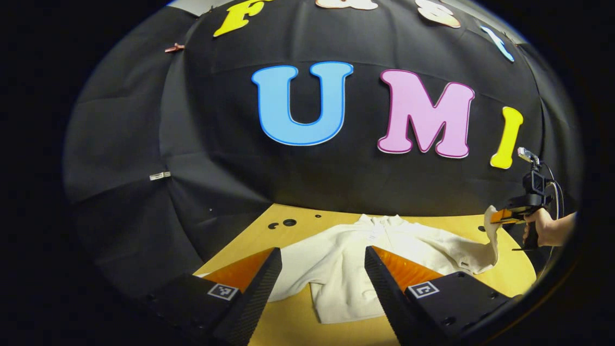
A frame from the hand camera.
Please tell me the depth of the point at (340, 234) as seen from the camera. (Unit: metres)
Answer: 0.570m from the camera.
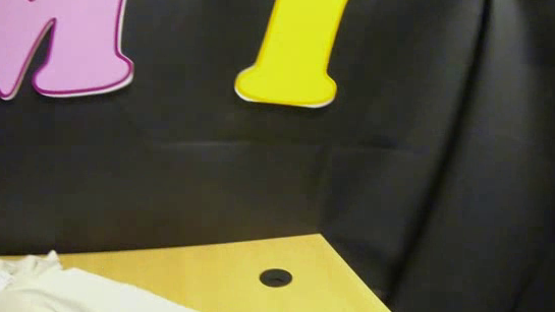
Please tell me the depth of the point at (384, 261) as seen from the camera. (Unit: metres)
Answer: 0.691m from the camera.
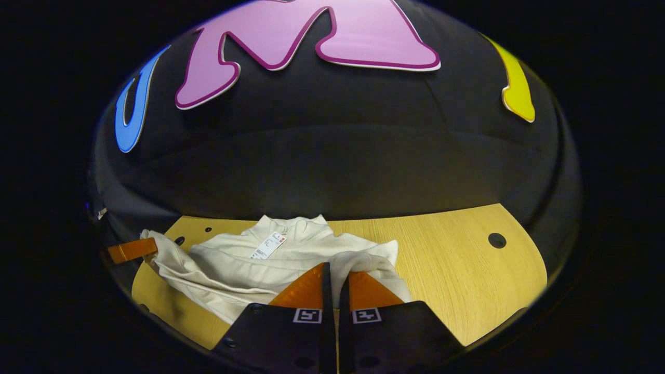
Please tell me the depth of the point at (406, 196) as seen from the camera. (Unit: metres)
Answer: 0.300m from the camera.
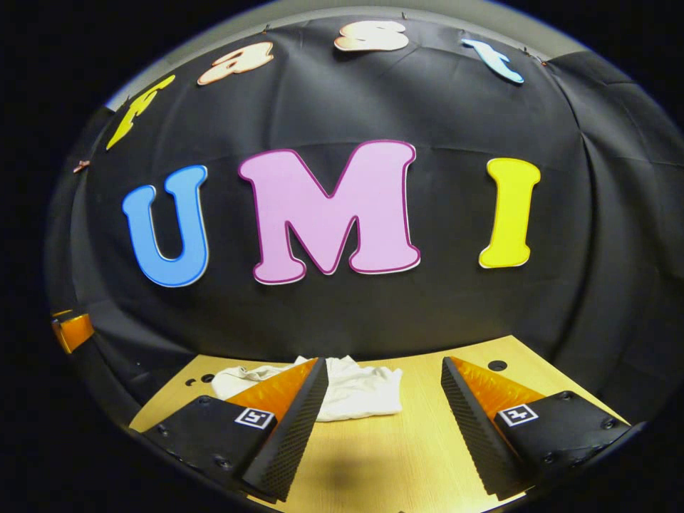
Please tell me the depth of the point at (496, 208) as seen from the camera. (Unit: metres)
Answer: 0.447m from the camera.
